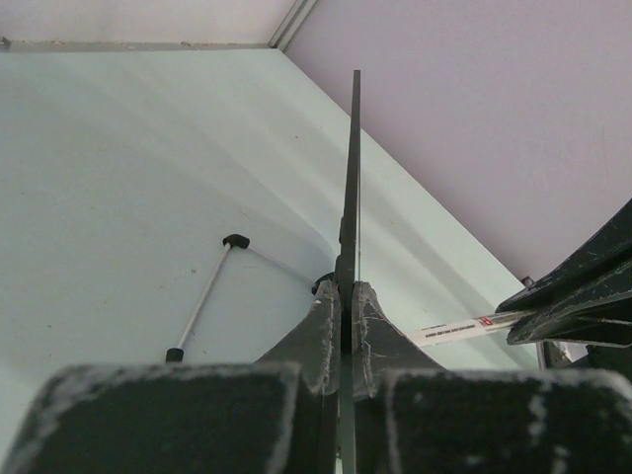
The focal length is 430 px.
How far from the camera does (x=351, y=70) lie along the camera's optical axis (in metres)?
0.843

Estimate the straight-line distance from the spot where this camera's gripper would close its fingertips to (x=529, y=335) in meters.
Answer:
0.155

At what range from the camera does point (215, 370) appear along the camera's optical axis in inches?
1.40

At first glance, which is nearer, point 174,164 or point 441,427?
point 441,427

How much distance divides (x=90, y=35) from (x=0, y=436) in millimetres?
432

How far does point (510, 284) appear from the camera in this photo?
0.807 meters

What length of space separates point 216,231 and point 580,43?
0.693 meters

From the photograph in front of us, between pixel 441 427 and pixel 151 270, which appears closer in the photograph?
pixel 441 427

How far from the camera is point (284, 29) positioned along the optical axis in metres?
0.843

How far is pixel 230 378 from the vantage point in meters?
0.035

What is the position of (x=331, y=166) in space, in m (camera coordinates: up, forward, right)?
(0.107, 0.647, 0.024)

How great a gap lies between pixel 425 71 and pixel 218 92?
41.7 cm

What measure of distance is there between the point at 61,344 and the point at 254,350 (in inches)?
5.13

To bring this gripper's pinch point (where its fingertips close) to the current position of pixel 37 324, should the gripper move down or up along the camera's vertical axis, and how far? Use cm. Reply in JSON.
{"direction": "down", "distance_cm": 3.2}

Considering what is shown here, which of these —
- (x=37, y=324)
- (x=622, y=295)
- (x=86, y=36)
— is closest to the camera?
(x=622, y=295)

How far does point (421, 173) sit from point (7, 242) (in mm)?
733

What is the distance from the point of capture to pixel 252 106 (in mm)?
616

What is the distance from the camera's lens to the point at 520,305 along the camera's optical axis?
24.5cm

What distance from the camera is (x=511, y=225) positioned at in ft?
2.790

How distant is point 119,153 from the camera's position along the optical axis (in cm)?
39.5

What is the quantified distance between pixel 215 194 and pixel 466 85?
565 mm

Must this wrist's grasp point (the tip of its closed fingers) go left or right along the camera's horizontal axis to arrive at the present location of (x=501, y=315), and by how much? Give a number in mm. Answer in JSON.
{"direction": "right", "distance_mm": 99}

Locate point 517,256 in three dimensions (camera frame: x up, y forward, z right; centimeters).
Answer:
(-4.1, 87.2, 43.2)

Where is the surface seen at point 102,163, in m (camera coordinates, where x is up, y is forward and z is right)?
(0.062, 0.376, -0.180)

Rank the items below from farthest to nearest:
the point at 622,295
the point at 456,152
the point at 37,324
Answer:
the point at 456,152, the point at 37,324, the point at 622,295

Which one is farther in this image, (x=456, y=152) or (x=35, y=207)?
(x=456, y=152)

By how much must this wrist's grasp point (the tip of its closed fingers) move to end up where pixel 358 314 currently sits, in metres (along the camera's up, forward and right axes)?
(0.000, -0.041, -0.001)
